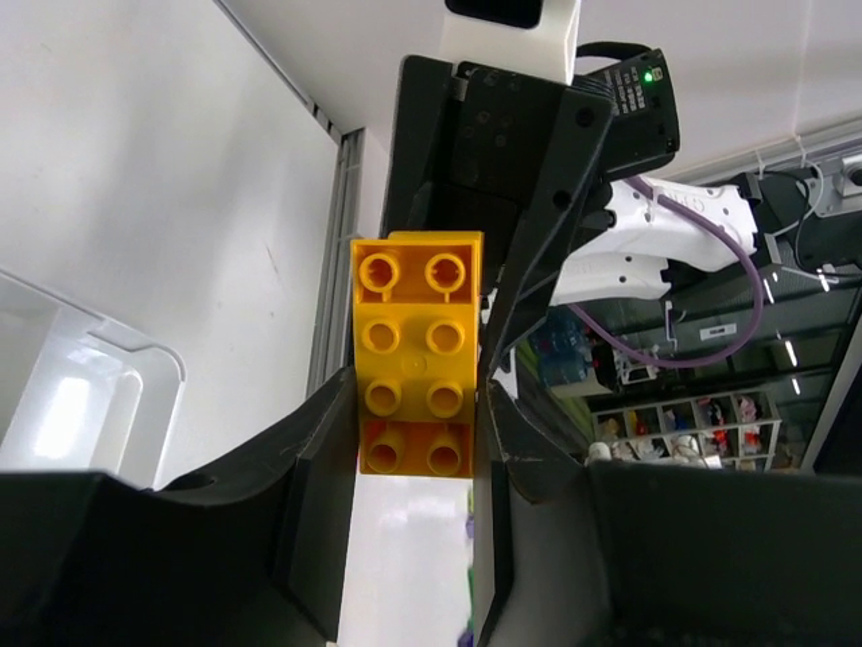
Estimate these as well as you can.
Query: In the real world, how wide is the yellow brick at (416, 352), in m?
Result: 0.031
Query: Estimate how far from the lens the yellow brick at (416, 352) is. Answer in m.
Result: 0.133
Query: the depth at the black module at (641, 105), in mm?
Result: 272
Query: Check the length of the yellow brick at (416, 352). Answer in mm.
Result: 62
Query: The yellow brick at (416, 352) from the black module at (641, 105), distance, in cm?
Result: 21.7
